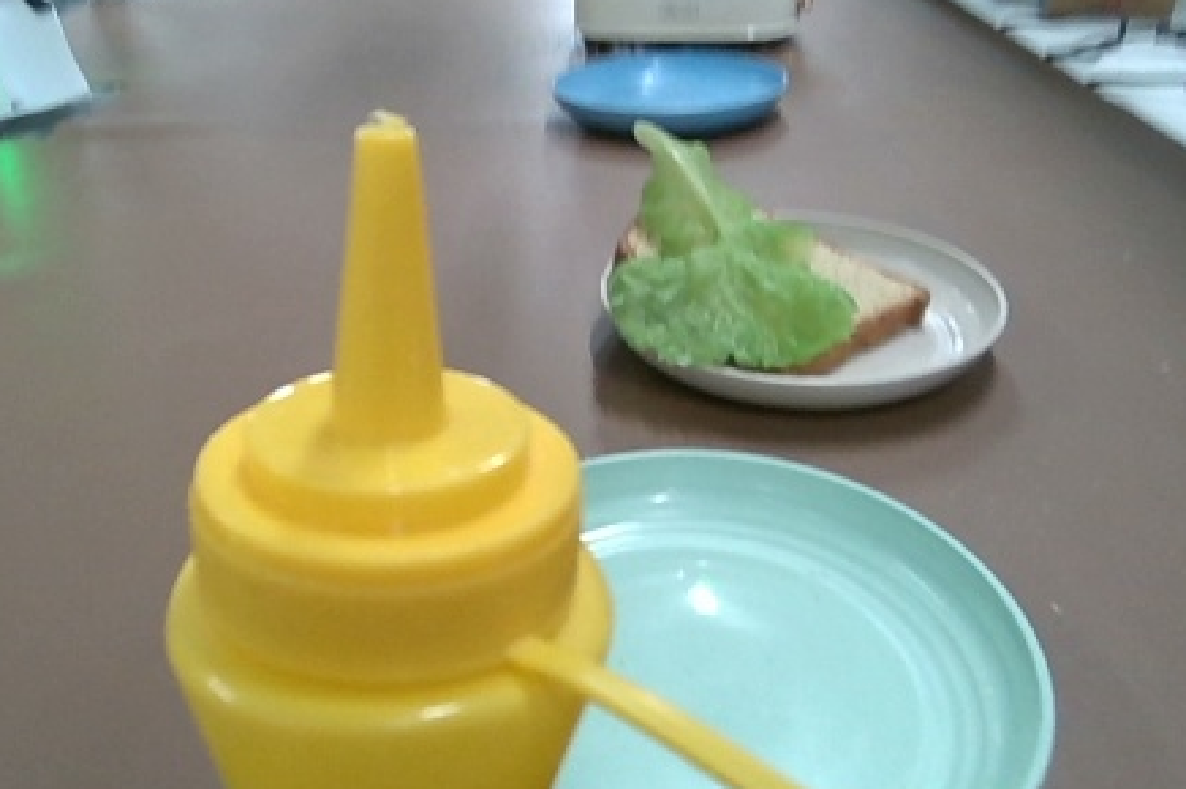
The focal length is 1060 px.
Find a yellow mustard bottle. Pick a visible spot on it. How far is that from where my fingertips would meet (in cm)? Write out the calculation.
Where the fingertips would meet: at (408, 766), depth ≈ 16.4 cm
Yellow mustard bottle: at (382, 512), depth ≈ 8.7 cm
Ahead = object depth − fingertip depth = 8.7 − 16.4 = -7.7 cm
Right of the fingertips ≈ 0.3 cm
Down from the fingertips ≈ -4.9 cm
Straight-line distance = √(ahead² + right² + down²) = √((-7.7)² + 0.3² + (-4.9)²) = 9.1 cm
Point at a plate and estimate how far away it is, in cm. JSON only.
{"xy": [792, 608], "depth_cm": 35.9}
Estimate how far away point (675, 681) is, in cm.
33.5
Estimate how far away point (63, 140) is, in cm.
94.1
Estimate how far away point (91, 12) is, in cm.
150.9
